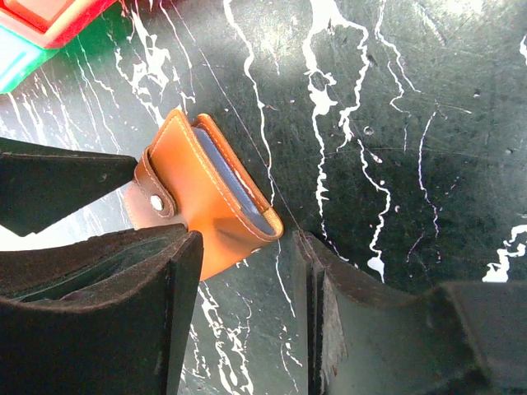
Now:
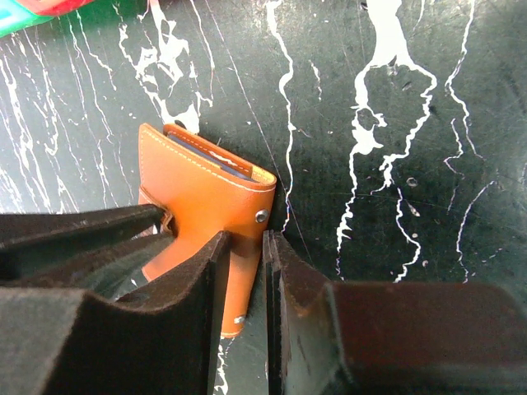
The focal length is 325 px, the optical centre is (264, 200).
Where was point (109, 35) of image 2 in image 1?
[108, 60]
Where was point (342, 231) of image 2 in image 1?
[321, 194]
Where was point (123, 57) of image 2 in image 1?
[121, 76]
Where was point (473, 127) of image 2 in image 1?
[407, 66]
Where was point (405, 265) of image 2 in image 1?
[381, 215]
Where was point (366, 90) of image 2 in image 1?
[313, 55]
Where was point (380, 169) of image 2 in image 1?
[340, 125]
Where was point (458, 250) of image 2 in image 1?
[422, 188]
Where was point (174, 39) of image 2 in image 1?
[157, 50]
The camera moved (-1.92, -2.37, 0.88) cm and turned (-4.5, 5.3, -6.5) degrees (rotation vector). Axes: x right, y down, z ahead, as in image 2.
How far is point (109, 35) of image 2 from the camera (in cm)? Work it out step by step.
Match in image 1: (108, 60)
Lens distortion: small
With the camera's turn undone = (108, 60) rotated by (4.5, -5.3, 6.5) degrees = (82, 0)
Shift in y = 0 - 35 = -35 px
Pixels from centre = 0 - 200 = -200 px
Depth = (focal length × move down - pixels from centre × move ahead) / shift = (325 × (-2.37) - (-200) × 0.88) / (-35) = (-770.25 - (-176)) / (-35) = -594.25 / (-35) = 17.0 cm
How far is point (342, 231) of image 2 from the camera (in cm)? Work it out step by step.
Match in image 1: (321, 194)
Lens distortion: small
With the camera's turn undone = (321, 194) rotated by (4.5, -5.3, 6.5) degrees = (292, 173)
Shift in y = 173 - 231 = -58 px
Pixels from centre = 173 - 200 = -27 px
Depth = (focal length × move down - pixels from centre × move ahead) / shift = (325 × (-2.37) - (-27) × 0.88) / (-58) = (-770.25 - (-23.76)) / (-58) = -746.49 / (-58) = 12.9 cm
